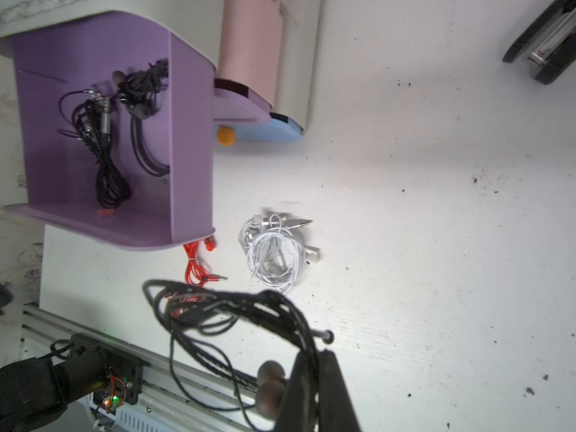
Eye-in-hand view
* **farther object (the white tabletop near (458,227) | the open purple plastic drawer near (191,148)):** white tabletop
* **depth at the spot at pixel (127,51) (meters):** 0.244
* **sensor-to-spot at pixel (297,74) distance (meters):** 0.289
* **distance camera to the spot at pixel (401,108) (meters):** 0.285
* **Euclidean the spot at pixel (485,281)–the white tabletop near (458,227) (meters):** 0.055
